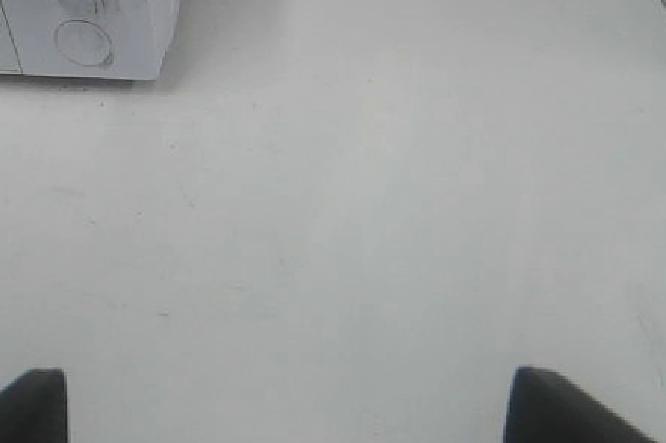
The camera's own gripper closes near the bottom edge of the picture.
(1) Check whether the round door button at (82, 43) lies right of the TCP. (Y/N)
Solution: N
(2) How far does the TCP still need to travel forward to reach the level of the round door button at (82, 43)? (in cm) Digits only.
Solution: 40.3
